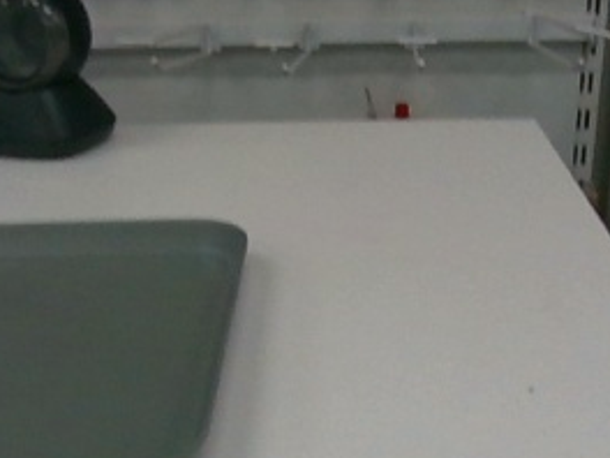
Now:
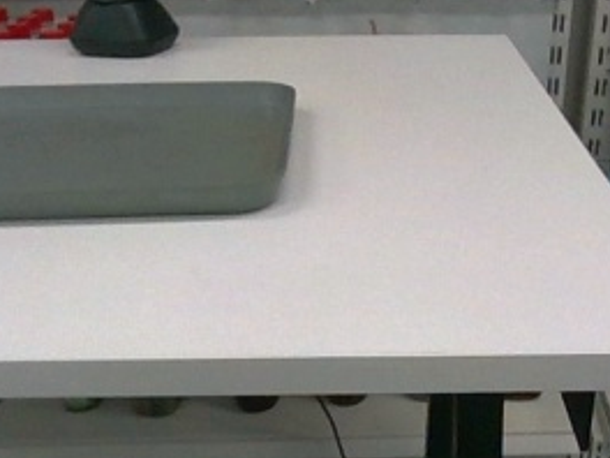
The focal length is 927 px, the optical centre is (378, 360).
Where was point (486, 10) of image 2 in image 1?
[501, 69]
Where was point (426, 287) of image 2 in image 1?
out of view
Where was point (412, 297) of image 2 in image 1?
out of view
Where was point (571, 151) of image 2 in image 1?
out of view
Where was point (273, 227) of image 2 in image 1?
out of view
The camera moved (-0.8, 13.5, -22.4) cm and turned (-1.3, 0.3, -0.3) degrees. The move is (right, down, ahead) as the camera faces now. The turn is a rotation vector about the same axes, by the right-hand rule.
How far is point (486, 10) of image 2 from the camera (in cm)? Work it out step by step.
Same point in image 1: (501, 69)
Lens distortion: small
Corrected for the turn = (501, 69) rotated by (1.3, -0.3, 0.3) degrees = (499, 47)
Parallax in y = 47 - 10 = 37 px
Pixels from centre = 47 - 360 = -313 px
Depth = (focal length · move down - pixels from centre · move ahead) / parallax = (927 · 13.5 - (-313) · (-22.4)) / 37 = (12514.5 - 7011.2) / 37 = 5503.3 / 37 = 148.7 cm
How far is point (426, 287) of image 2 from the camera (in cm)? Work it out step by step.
Same point in image 1: out of view, so can't triangulate
Depth ≈ 47.9 cm
